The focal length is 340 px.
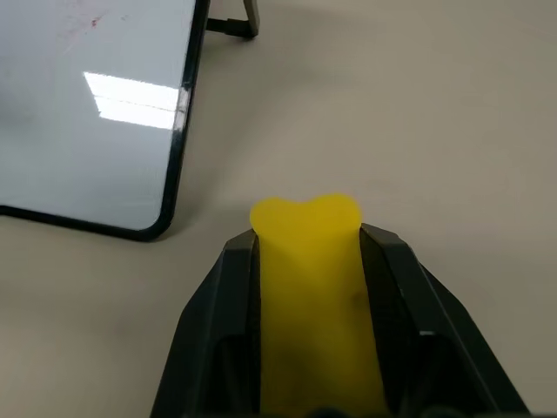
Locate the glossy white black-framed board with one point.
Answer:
[88,114]

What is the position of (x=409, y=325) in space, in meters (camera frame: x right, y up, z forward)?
(0.025, -0.022, 0.063)

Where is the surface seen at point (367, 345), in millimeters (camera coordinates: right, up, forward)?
(23, -33, 83)

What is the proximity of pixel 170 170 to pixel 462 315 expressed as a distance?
0.275ft

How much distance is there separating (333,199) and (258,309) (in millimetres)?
37

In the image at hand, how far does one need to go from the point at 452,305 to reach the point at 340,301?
0.028 m

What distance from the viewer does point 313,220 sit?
0.094 meters

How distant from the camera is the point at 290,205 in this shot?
0.316 feet

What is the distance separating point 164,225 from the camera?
0.106 m

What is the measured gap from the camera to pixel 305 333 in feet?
0.274

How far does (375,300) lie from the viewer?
81 millimetres

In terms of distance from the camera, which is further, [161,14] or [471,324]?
[161,14]

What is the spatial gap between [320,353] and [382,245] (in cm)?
3.0

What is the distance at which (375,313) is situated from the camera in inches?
3.20

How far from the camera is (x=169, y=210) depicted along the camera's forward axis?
10.5cm

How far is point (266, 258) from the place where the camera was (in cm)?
8.9

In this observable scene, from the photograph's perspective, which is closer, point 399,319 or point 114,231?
point 399,319
